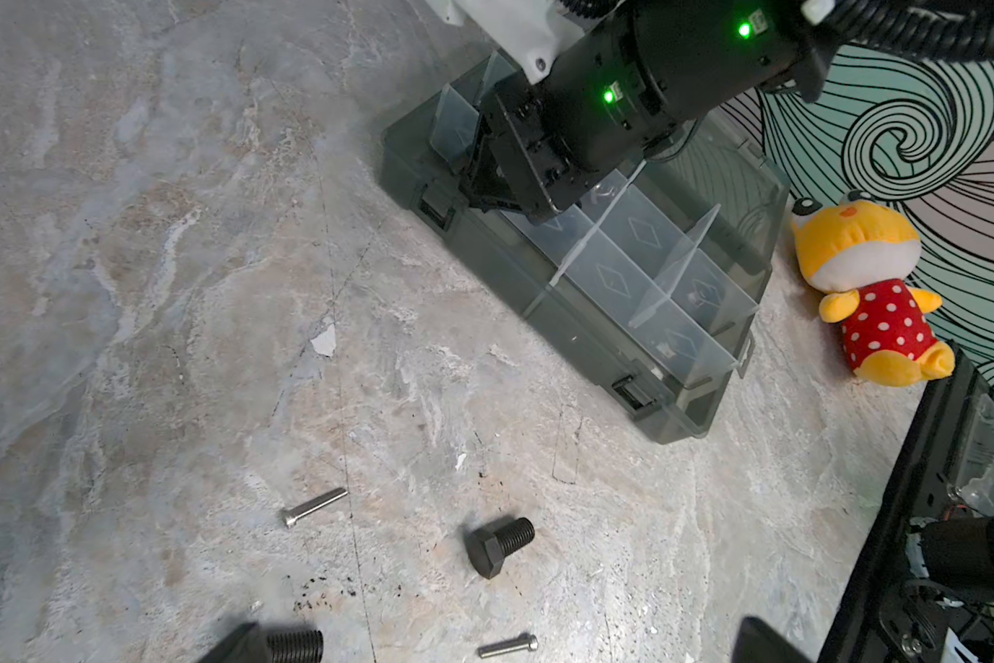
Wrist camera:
Give the lateral move that would center the gripper on the screw at 524,644. In centimeters, please. Tell me briefly.
It comes to 1.2 cm right.
How much more must the gripper move forward for its fingers to be level with the screw at 524,644 (centimeters)? Tell me briefly.
Around 12.5 cm forward.
Forward gap along the tool axis between gripper tips and the black bolt at 491,547 (centimeters)? Tell me briefly.
Around 14.3 cm forward.
